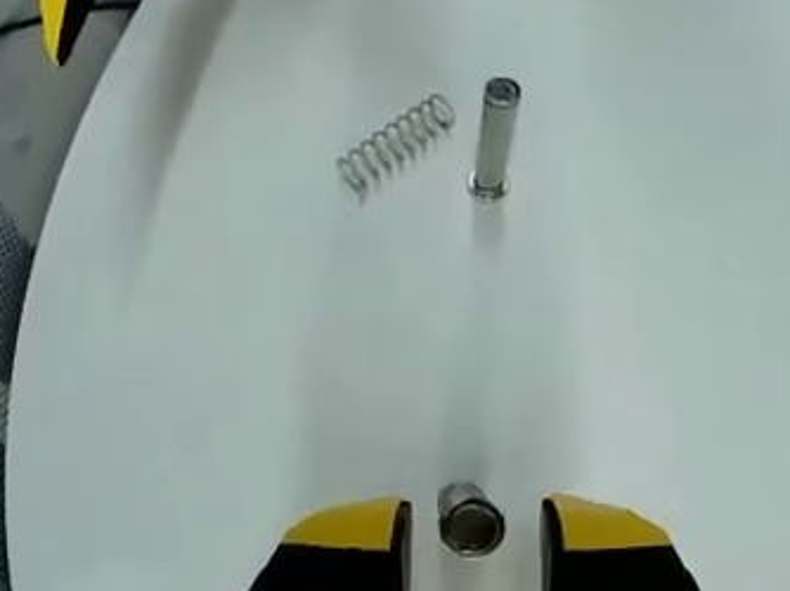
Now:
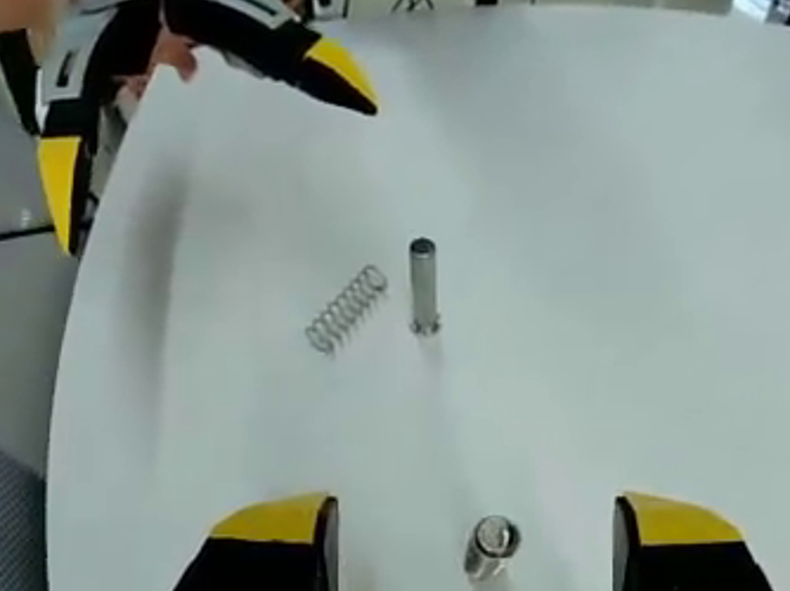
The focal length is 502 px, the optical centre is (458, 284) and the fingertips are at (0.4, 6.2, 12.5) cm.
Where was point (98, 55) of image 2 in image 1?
out of view
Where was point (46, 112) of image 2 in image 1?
out of view
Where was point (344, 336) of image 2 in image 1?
[384, 175]
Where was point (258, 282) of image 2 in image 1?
[303, 90]
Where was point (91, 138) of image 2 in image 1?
out of view
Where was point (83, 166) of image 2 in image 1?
out of view
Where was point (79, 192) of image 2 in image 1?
out of view
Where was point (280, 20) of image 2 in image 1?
out of view
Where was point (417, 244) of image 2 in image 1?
[497, 85]
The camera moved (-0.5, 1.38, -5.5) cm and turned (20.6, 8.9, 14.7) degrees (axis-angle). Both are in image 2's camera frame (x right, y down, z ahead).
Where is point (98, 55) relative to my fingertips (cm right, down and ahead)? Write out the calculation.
In image 1: out of view, so can't triangulate
Estimated depth ≈ 16.4 cm
Right of the camera ≈ -16.1 cm
Down from the camera ≈ -10.3 cm
Offset = (right, down, depth) - fingertips = (-16.1, -10.3, 16.4) - (0.4, 6.2, 12.5) = (-16.5, -16.5, 3.9) cm
Is that point where the fingertips would close? no
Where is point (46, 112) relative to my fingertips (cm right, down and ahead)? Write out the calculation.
In image 1: out of view, so can't triangulate
Estimated depth ≈ 14.4 cm
Right of the camera ≈ -16.9 cm
Down from the camera ≈ -7.1 cm
Offset = (right, down, depth) - fingertips = (-16.9, -7.1, 14.4) - (0.4, 6.2, 12.5) = (-17.3, -13.3, 1.9) cm
Is that point where the fingertips would close? no
